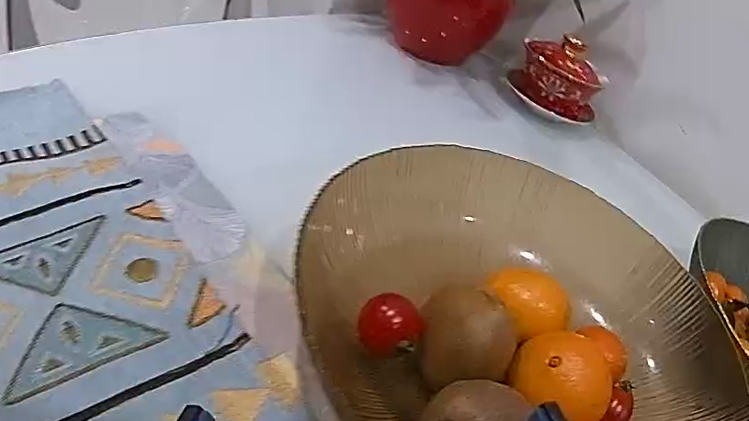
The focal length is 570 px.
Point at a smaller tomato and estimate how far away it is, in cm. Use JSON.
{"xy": [391, 324], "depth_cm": 28.2}
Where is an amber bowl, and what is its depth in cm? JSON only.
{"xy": [405, 220], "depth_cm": 34.2}
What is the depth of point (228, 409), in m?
0.25
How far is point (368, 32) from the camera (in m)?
0.67
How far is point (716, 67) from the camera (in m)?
0.54
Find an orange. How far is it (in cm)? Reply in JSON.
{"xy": [559, 365], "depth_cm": 27.3}
